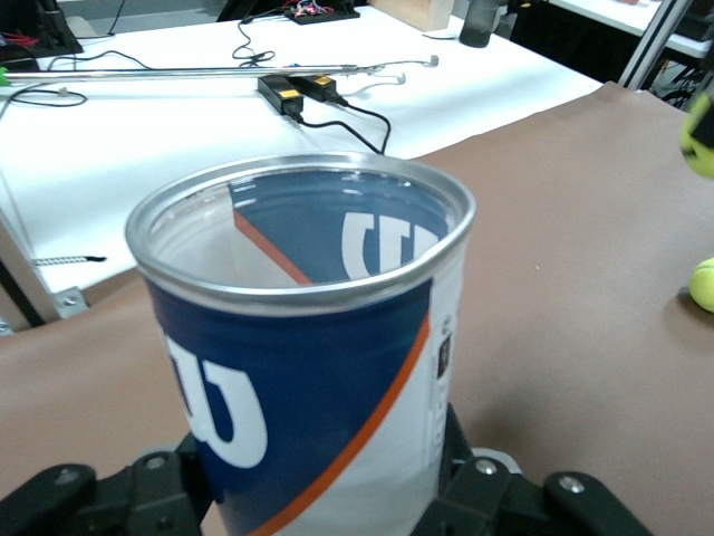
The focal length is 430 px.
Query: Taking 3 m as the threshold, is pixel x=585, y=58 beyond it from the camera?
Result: no
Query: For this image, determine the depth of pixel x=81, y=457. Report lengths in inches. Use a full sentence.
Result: The distance between the lens and pixel x=81, y=457 is 12.9 in.
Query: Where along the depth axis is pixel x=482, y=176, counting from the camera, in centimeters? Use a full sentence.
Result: Pixel x=482, y=176 appears at a camera distance of 67.8 cm.
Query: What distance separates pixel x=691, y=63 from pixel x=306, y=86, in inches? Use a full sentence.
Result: Between pixel x=691, y=63 and pixel x=306, y=86, the distance is 54.4 in.
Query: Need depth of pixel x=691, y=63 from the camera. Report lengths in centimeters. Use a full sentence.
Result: The distance between the lens and pixel x=691, y=63 is 140.6 cm.
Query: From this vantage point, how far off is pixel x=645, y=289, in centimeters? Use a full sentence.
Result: Pixel x=645, y=289 has a depth from the camera of 54.7 cm.
